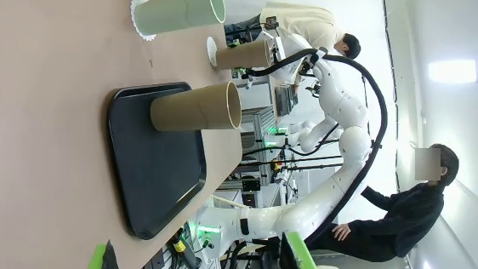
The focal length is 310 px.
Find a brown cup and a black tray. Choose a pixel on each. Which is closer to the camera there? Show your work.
Brown cup: pixel (210, 107), depth ~ 51.9 cm
Black tray: pixel (159, 166), depth ~ 59.4 cm
Compare the depths: 51.9 < 59.4
Answer: brown cup
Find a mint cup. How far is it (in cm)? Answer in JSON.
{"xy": [195, 5], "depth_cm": 50.0}
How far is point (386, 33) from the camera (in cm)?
292.2
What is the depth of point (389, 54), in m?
2.980
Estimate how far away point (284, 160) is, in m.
2.742
